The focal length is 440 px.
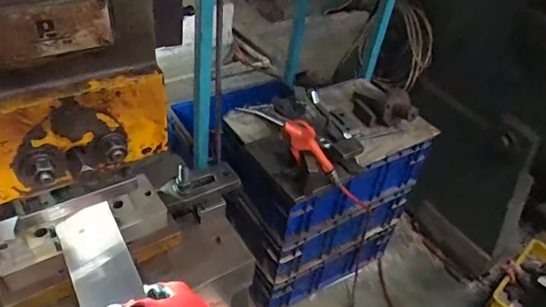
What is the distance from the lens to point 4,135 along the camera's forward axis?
327mm

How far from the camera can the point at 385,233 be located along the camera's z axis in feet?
4.459

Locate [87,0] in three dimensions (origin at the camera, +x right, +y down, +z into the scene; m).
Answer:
(-0.133, -0.109, 0.313)

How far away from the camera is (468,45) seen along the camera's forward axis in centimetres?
121.1

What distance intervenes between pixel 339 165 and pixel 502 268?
2.298ft

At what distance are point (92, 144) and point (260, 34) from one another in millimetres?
2292

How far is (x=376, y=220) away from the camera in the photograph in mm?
1258

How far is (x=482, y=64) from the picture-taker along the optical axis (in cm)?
115.5

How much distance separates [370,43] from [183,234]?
35.06 inches

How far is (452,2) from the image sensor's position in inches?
47.65

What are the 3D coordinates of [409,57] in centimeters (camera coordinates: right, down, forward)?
(40.7, -28.8, 131.1)

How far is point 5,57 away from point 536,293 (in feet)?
4.593

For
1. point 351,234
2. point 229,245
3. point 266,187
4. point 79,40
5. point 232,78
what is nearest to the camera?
point 79,40

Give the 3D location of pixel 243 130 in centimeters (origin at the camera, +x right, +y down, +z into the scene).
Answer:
(-6.7, -5.2, 100.3)

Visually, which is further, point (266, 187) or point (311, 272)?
point (311, 272)

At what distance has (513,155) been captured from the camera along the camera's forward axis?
115.6 centimetres

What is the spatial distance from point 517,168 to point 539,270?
0.315m

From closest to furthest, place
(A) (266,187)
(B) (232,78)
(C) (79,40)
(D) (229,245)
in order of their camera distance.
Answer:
(C) (79,40), (D) (229,245), (A) (266,187), (B) (232,78)

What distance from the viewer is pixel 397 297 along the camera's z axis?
133.7cm

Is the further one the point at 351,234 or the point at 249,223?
the point at 351,234

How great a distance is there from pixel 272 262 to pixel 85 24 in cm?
90.0

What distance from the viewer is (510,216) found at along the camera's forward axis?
1393 millimetres

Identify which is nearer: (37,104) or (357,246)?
(37,104)
